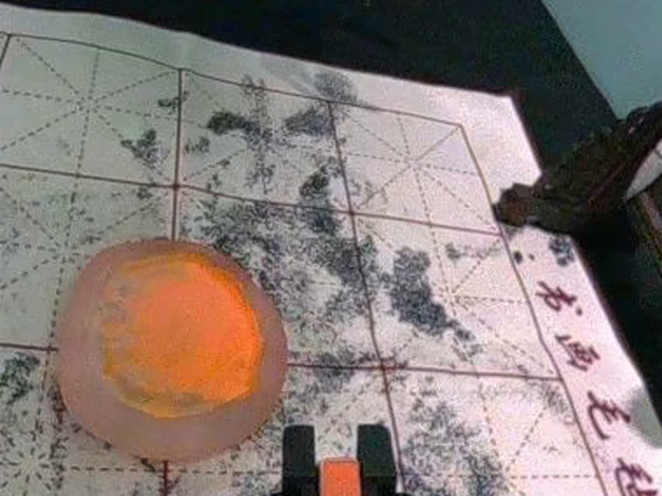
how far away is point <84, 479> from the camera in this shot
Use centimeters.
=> About 25.2 centimeters.
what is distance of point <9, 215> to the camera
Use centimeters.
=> About 31.0 centimeters.
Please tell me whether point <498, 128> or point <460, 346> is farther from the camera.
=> Point <498, 128>.
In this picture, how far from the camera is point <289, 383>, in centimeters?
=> About 30.7 centimeters.
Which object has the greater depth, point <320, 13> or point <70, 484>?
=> Point <320, 13>.
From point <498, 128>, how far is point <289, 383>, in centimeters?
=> About 27.4 centimeters.
